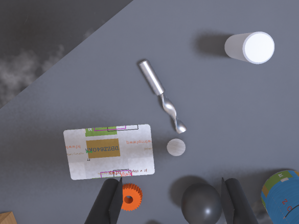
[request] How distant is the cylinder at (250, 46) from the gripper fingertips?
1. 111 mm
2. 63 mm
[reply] 1
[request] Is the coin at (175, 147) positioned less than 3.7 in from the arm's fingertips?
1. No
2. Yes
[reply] 2
